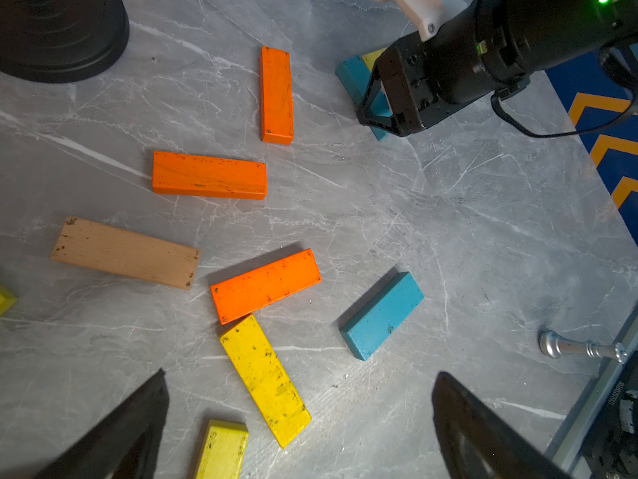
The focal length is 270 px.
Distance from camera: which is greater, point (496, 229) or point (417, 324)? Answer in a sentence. It's point (496, 229).
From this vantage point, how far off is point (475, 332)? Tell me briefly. About 0.319 meters from the camera.
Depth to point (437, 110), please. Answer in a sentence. I'd estimate 0.226 meters.
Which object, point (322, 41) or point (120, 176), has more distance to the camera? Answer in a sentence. I'd go with point (322, 41).
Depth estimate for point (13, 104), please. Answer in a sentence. It's 0.183 meters away.
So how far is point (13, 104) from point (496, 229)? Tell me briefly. Close to 0.493 meters.
